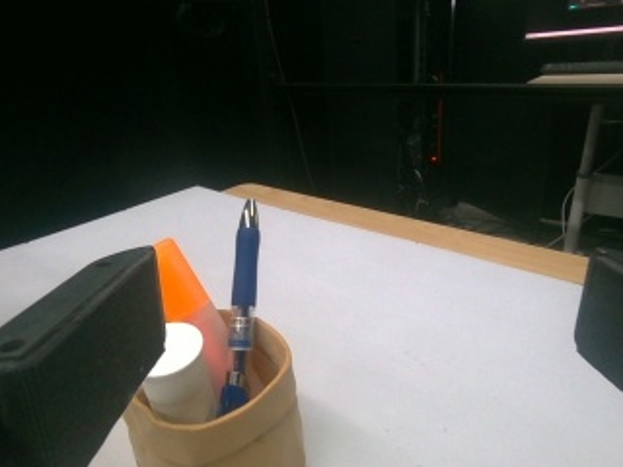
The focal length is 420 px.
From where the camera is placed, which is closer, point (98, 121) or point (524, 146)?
point (98, 121)

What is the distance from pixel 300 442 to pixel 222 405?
0.044m

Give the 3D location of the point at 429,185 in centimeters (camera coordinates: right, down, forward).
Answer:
(58.6, -23.7, 208.7)

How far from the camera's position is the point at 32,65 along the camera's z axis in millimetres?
934

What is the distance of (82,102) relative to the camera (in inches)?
40.71

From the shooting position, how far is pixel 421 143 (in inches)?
79.36

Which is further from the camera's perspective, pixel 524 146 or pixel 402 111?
pixel 402 111

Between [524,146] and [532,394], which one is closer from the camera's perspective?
[532,394]

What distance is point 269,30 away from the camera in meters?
1.403

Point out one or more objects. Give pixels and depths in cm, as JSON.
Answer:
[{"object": "blue pen", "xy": [242, 283], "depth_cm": 20.2}]

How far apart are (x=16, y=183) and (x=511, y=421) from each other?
1078mm

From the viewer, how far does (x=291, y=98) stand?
1.485m

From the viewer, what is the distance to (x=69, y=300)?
0.063 m

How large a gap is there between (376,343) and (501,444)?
104mm

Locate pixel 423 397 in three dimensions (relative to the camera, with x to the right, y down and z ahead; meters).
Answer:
(0.067, 0.099, 0.251)

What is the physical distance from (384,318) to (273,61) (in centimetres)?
130.0

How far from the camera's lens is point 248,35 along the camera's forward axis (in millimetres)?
1373

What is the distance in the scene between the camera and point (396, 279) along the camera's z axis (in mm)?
381
